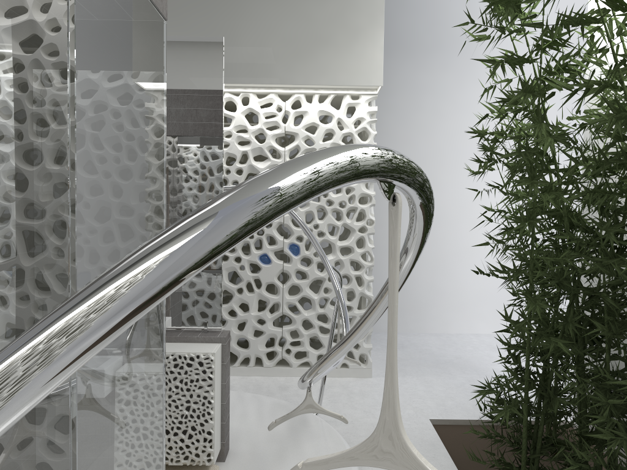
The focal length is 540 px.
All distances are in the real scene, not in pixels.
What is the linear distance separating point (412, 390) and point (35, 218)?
4.93m

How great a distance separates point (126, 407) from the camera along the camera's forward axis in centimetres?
165

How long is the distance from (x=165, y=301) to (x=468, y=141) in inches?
274

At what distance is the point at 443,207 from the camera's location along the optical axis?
8.21 meters

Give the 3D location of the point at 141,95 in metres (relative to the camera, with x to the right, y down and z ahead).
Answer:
(-0.55, -0.45, 1.74)

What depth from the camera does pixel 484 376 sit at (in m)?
6.13

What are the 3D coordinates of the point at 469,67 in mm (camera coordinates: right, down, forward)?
(2338, -2512, 8116)

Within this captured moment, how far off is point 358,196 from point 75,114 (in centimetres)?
480

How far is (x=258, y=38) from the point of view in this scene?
17.9 feet

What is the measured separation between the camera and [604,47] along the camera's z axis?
2522 millimetres

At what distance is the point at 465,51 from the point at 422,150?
160 cm

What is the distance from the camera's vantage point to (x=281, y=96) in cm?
605

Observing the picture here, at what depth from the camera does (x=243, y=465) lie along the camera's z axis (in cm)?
360

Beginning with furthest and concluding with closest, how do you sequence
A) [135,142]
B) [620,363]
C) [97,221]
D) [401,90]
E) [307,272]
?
[401,90]
[307,272]
[620,363]
[135,142]
[97,221]

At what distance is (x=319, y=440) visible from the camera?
4002 millimetres

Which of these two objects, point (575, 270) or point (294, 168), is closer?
point (294, 168)

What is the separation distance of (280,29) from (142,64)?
4.00m

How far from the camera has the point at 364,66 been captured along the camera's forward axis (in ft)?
18.0

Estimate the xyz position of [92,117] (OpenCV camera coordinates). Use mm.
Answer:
(-553, -295, 1360)

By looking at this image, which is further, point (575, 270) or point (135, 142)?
point (575, 270)

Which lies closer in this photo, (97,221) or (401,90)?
(97,221)

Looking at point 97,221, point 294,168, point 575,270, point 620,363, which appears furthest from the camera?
point 620,363

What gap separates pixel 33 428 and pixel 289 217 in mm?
4704
